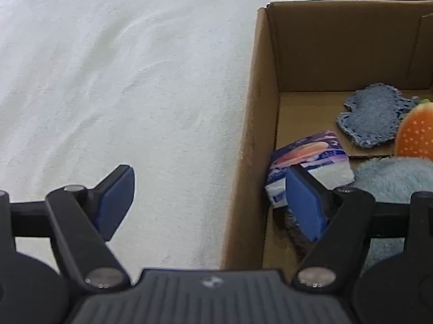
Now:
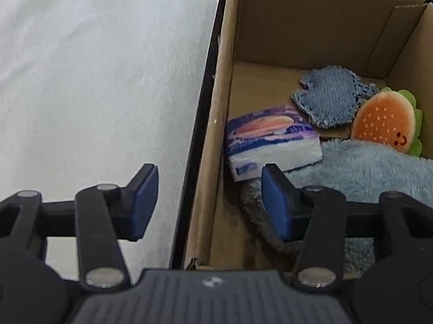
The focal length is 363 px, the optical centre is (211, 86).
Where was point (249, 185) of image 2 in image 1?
[288, 211]
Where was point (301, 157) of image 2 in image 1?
[333, 181]
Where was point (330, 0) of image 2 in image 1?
[357, 22]
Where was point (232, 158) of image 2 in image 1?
[267, 187]
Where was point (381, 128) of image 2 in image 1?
[420, 142]
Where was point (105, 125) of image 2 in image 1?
[166, 165]
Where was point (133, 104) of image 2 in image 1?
[191, 143]
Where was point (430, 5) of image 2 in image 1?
out of view
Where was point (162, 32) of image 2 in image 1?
[214, 73]
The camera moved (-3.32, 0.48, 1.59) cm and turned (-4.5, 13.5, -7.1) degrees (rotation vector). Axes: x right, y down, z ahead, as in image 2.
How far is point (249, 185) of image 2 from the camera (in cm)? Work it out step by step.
Match in image 1: (288, 211)
Lens distortion: too large to triangulate
Depth ≈ 19.3 cm
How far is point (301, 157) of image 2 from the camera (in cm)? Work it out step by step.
Match in image 1: (333, 181)
Lens distortion: too large to triangulate
Depth ≈ 18.8 cm
